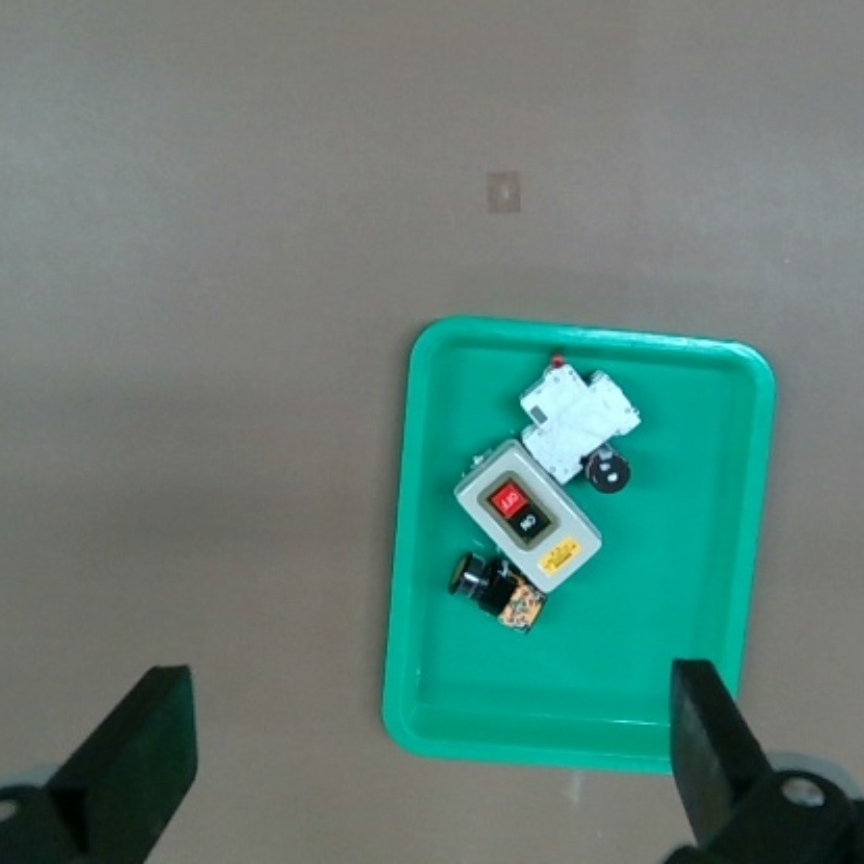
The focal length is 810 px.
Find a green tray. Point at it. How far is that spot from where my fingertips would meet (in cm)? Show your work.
Where the fingertips would meet: pixel (436, 678), depth ~ 16.4 cm
Green tray: pixel (729, 488), depth ~ 60.1 cm
Forward = object depth - fingertip depth = 60.1 - 16.4 = 43.7 cm
Right of the fingertips ~ 19.1 cm
Down from the fingertips ~ 2.4 cm
Distance = sqrt(forward**2 + right**2 + down**2) = sqrt(43.7**2 + 19.1**2 + 2.4**2) = 47.8 cm
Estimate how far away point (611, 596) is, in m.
0.619
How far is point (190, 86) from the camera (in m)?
0.577
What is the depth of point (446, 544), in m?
0.609
